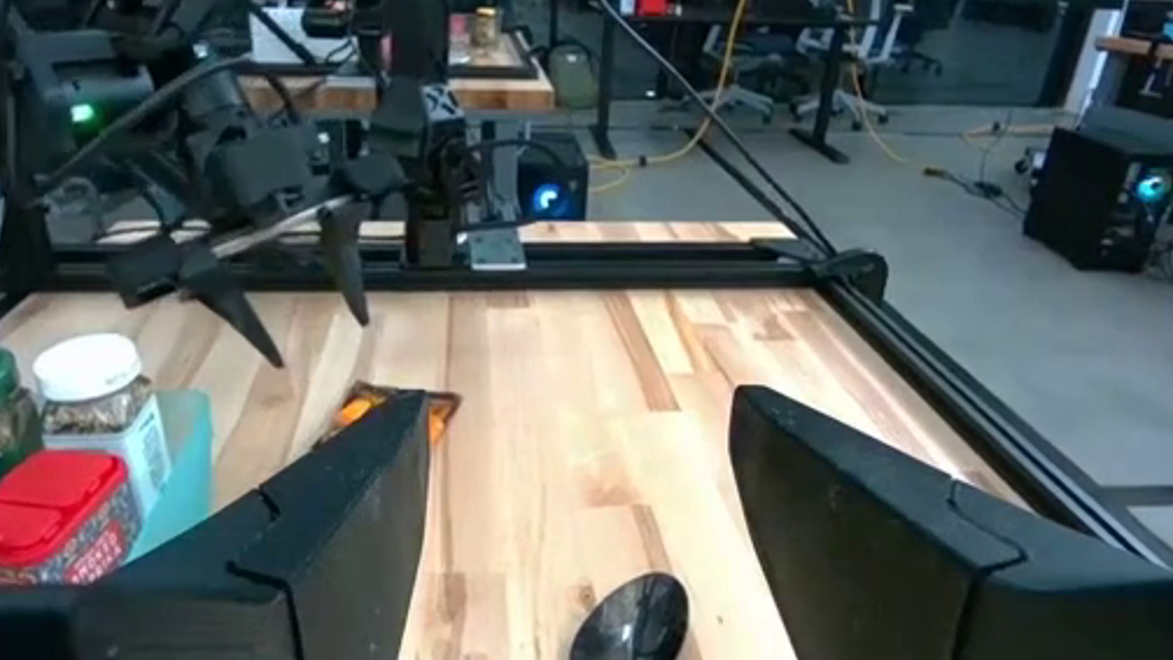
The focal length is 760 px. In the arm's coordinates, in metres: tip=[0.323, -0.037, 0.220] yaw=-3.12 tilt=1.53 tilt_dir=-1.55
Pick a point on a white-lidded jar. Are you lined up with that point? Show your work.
White-lidded jar: at (101, 413)
Spot straight below the gripper: below the picture
Offset right in the picture ≈ -0.212 m
Offset up in the picture ≈ 0.214 m
Picture right, in the arm's axes = (cos(yaw), sin(yaw)) = (cos(-3.12), sin(-3.12)) = (-1.000, -0.022)
Picture up, in the arm's axes = (-sin(yaw), cos(yaw)) = (0.022, -1.000)
Move = offset right · picture right + offset up · picture up = -0.212 · (-1.000, -0.022) + 0.214 · (0.022, -1.000) = (0.217, -0.209) m
Goal = tip + move = (0.323, -0.037) + (0.217, -0.209) = (0.540, -0.246) m
Distance to move = √(0.217² + (-0.209)²) = 0.301 m
Lined up (within 0.02 m)? 0.301 ≥ 0.02, so no
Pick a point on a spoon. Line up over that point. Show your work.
Spoon: at (630, 635)
Spot straight below the gripper: below the picture
Offset right in the picture ≈ 0.036 m
Offset up in the picture ≈ 0.165 m
Picture right, in the arm's axes = (cos(yaw), sin(yaw)) = (cos(-3.12), sin(-3.12)) = (-1.000, -0.022)
Picture up, in the arm's axes = (-sin(yaw), cos(yaw)) = (0.022, -1.000)
Move = offset right · picture right + offset up · picture up = 0.036 · (-1.000, -0.022) + 0.165 · (0.022, -1.000) = (-0.032, -0.166) m
Goal = tip + move = (0.323, -0.037) + (-0.032, -0.166) = (0.291, -0.203) m
Distance to move = √((-0.032)² + (-0.166)²) = 0.169 m
Lined up before the move (within 0.02 m)? 0.169 ≥ 0.02, so no
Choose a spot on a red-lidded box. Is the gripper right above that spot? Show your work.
Red-lidded box: at (50, 528)
Spot straight below the gripper: below the picture
Offset right in the picture ≈ -0.204 m
Offset up in the picture ≈ 0.150 m
Picture right, in the arm's axes = (cos(yaw), sin(yaw)) = (cos(-3.12), sin(-3.12)) = (-1.000, -0.022)
Picture up, in the arm's axes = (-sin(yaw), cos(yaw)) = (0.022, -1.000)
Move = offset right · picture right + offset up · picture up = -0.204 · (-1.000, -0.022) + 0.150 · (0.022, -1.000) = (0.207, -0.146) m
Goal = tip + move = (0.323, -0.037) + (0.207, -0.146) = (0.530, -0.183) m
Distance to move = √(0.207² + (-0.146)²) = 0.253 m
Lined up (within 0.02 m)? 0.253 ≥ 0.02, so no
